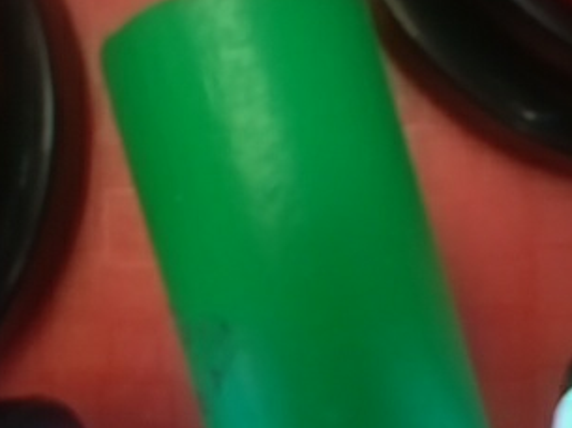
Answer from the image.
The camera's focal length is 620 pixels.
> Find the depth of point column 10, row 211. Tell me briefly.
I'd say 7.9 cm.
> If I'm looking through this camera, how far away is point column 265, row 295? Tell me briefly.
6.0 cm or so.
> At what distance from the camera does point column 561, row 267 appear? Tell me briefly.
Roughly 8.2 cm.
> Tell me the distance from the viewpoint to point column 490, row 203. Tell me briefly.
Estimated at 8.3 cm.
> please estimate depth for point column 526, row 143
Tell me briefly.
Estimated at 8.3 cm.
